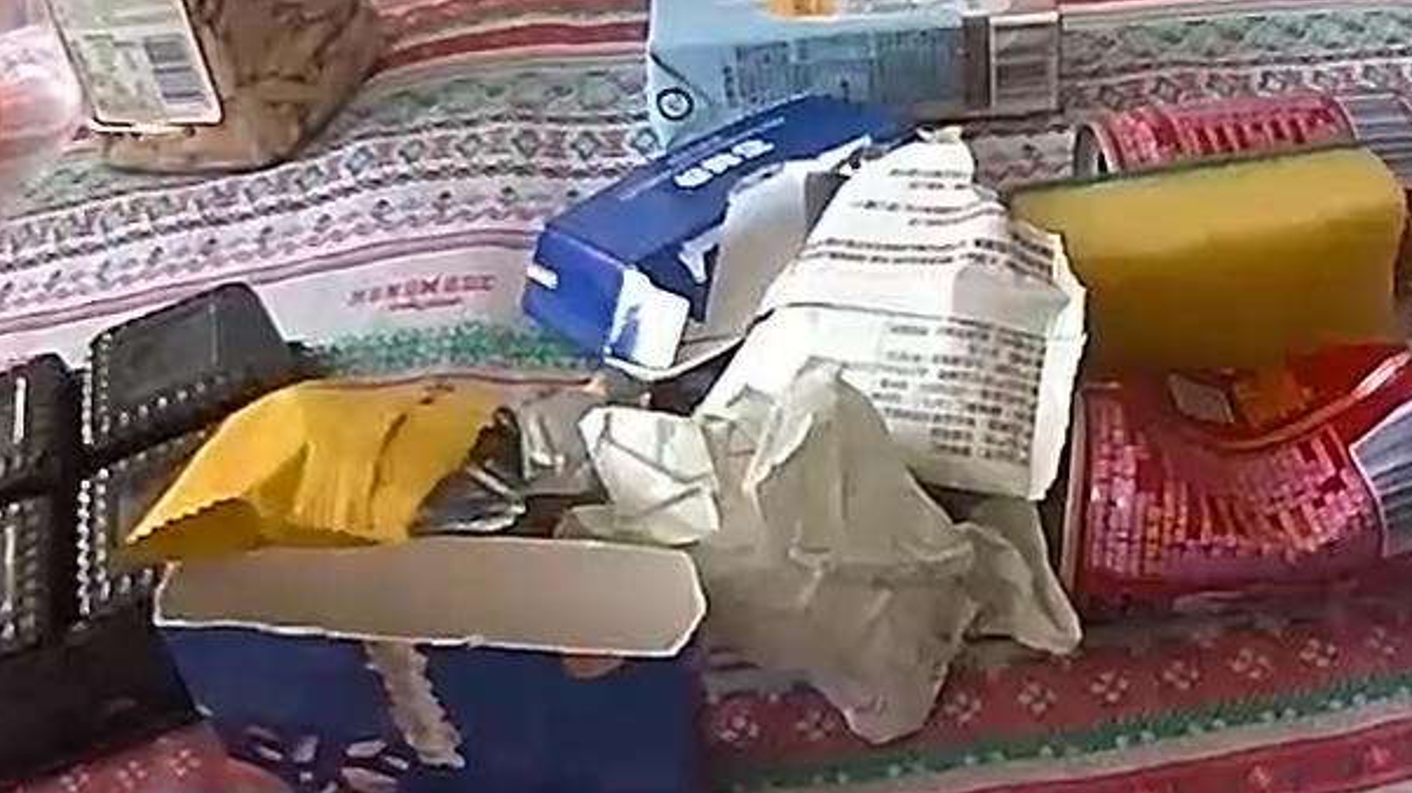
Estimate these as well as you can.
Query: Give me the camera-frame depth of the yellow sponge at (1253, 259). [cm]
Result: 29.3 cm
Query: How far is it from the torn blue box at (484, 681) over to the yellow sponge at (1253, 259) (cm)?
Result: 17.4 cm
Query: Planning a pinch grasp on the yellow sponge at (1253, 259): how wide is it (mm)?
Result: 43 mm
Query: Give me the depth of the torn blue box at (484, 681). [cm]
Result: 22.8 cm
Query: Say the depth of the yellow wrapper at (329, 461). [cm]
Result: 23.0 cm
